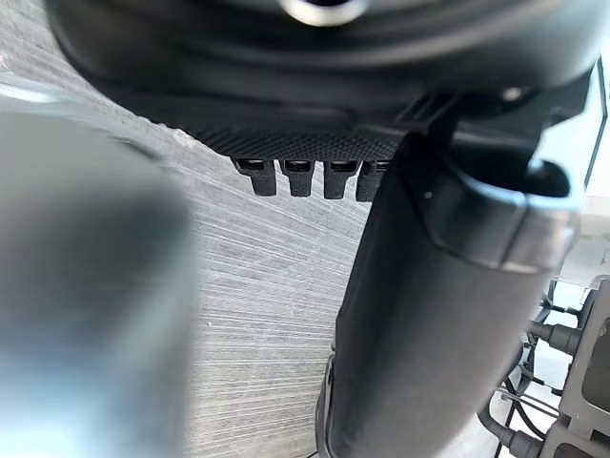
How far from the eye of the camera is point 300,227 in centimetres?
80.1

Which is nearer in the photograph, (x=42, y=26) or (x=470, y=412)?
(x=470, y=412)

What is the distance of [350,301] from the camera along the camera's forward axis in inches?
2.45

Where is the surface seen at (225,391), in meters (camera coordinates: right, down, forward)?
(-0.241, 0.379, 0.741)

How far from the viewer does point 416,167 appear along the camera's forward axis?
0.149 ft

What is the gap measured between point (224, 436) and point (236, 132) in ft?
3.006

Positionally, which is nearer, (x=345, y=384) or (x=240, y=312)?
(x=345, y=384)

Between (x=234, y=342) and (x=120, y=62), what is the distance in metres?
0.764

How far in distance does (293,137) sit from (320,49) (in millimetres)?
25

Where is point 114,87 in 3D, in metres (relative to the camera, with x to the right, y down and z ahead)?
(-0.034, -0.027, 0.048)

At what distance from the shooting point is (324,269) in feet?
2.954

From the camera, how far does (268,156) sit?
0.277 ft

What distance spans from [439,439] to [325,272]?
84.8 centimetres

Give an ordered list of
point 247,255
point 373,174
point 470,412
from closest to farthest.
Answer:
1. point 470,412
2. point 373,174
3. point 247,255

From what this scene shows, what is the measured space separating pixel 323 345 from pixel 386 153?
0.973 metres

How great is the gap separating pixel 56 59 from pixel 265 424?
96.4cm

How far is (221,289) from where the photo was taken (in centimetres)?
68.0

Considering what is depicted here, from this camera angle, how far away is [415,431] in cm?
6.0

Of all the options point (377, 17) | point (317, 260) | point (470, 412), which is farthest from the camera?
point (317, 260)

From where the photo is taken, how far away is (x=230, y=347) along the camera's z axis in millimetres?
725

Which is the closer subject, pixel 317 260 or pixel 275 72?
pixel 275 72

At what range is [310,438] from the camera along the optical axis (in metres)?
1.033

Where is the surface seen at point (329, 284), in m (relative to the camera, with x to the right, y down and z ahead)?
(0.037, 0.129, 0.931)
